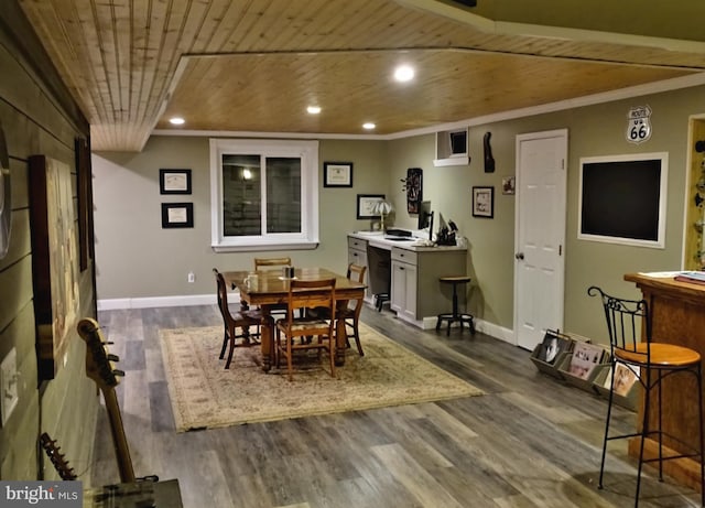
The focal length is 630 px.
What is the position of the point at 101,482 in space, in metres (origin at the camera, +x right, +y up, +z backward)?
(-1.34, -1.22, -3.39)

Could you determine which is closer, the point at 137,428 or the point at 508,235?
the point at 137,428

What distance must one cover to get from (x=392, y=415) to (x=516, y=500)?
1325mm

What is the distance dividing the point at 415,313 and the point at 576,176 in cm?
240

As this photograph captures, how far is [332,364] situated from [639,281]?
254 centimetres

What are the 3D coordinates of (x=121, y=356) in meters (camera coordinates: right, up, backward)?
(-2.16, -0.96, -5.93)

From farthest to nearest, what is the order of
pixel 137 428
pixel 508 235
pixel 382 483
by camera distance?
pixel 508 235 > pixel 137 428 > pixel 382 483

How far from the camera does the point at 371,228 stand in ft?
30.2

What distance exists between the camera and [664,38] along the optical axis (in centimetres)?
321

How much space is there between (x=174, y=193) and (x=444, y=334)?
13.0 ft

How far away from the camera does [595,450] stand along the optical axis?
3.76 meters

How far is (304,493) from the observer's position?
3281 millimetres

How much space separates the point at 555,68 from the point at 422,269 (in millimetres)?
3270

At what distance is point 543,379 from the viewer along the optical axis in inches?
203

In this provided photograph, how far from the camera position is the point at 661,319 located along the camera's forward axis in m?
3.48

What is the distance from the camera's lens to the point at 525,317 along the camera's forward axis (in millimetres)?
6152

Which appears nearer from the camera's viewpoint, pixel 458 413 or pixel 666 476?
pixel 666 476

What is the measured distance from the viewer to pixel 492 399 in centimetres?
468

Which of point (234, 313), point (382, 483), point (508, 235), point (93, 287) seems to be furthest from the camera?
point (234, 313)

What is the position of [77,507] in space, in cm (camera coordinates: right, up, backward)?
(-55, -51, -128)

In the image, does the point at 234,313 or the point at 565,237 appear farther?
the point at 234,313

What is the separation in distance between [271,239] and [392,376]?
162 inches

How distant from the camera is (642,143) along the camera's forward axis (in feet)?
15.4
